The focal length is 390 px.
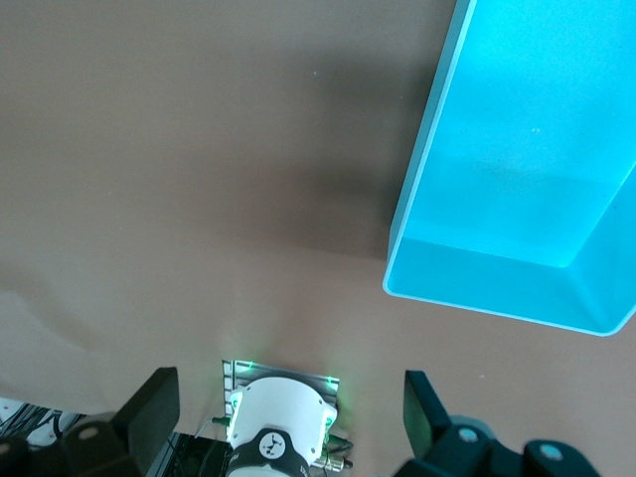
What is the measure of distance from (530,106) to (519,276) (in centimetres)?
18.6

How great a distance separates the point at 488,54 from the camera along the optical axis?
1.147ft

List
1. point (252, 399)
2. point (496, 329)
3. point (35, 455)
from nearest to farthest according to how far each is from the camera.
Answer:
1. point (35, 455)
2. point (496, 329)
3. point (252, 399)

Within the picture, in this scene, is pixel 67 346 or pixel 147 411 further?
pixel 67 346

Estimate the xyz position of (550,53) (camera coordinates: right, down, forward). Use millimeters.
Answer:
(207, -168, 343)

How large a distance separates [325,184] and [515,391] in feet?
1.47

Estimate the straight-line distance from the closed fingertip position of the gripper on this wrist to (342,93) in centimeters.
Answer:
30.2

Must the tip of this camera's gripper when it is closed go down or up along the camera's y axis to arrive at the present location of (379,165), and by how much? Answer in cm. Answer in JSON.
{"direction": "up", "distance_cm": 14.1}

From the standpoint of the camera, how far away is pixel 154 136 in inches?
16.98

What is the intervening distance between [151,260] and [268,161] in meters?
0.24

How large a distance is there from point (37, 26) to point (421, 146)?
39.8 centimetres

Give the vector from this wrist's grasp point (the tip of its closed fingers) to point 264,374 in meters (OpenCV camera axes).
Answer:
(-0.083, 0.166, 0.481)

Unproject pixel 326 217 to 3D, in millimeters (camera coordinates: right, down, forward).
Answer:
(7, -27, 462)

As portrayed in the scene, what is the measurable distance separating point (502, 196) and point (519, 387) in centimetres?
33.6

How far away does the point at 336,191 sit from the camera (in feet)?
1.45

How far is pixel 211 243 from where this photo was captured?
1.657ft

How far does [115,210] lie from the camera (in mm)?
493

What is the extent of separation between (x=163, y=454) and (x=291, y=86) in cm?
82.0

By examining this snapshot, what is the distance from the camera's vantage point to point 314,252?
0.49m

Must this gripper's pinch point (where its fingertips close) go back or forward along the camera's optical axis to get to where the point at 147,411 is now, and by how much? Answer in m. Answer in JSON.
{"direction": "back", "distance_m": 0.042}

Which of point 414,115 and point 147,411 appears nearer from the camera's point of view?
point 147,411

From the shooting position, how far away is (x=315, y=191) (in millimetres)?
445

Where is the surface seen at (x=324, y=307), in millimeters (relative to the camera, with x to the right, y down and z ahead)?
(6, 95, 543)

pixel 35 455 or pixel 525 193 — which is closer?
pixel 35 455

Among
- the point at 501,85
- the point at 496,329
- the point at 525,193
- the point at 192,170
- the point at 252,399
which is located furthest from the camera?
the point at 252,399

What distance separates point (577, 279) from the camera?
43.7 centimetres

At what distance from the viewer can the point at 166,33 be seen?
37.2 centimetres
